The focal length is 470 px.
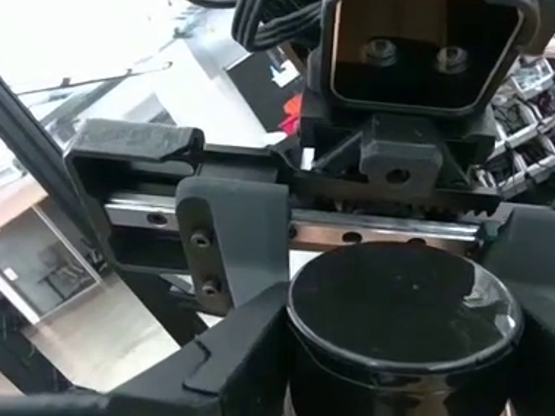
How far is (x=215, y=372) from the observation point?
6.5 cm

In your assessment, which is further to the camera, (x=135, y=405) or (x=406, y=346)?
(x=406, y=346)

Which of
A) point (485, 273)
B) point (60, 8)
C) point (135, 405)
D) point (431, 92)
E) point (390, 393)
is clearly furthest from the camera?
point (60, 8)

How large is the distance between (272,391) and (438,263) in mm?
42

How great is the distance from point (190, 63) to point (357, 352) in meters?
5.033

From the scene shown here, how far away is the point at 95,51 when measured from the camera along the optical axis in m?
4.482

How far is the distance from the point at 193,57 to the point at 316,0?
491.5 centimetres

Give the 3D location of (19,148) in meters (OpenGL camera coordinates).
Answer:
(-0.284, 0.066, -0.574)

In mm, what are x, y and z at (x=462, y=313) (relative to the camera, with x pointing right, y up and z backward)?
(33, -19, -80)

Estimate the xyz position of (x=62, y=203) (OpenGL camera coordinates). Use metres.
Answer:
(-0.247, 0.004, -0.590)

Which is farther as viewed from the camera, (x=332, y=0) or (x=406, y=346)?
(x=332, y=0)

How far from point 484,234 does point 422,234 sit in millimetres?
18

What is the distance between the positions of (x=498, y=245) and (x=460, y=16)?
0.189 ft

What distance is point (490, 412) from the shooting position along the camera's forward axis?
0.244 feet

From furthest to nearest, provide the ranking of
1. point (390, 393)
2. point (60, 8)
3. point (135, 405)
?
point (60, 8) > point (390, 393) > point (135, 405)

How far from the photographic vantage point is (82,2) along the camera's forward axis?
4.071 metres

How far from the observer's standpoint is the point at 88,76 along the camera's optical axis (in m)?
4.566

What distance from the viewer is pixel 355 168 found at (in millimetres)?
139

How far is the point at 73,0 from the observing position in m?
4.016

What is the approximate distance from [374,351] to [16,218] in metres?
5.386

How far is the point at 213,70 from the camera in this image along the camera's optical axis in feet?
15.777

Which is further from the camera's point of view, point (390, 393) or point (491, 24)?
point (491, 24)

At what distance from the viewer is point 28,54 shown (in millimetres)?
4072
